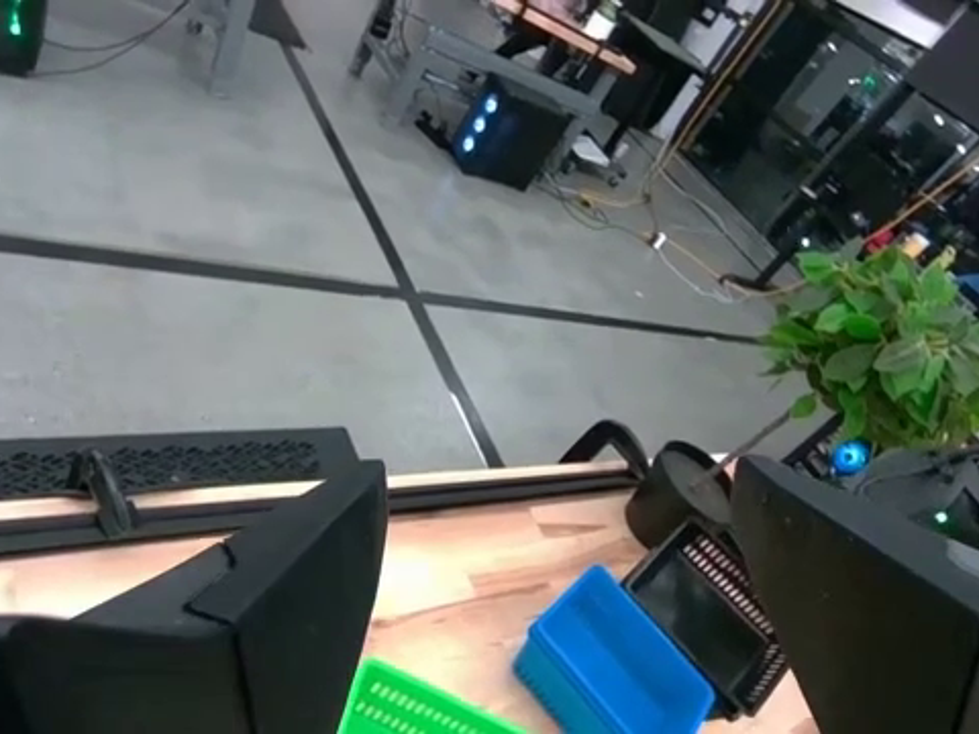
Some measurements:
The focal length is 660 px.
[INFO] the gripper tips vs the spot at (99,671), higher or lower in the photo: higher
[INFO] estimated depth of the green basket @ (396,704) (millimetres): 457
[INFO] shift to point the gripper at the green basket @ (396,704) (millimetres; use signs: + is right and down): -83, 317
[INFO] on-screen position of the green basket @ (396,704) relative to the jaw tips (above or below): below
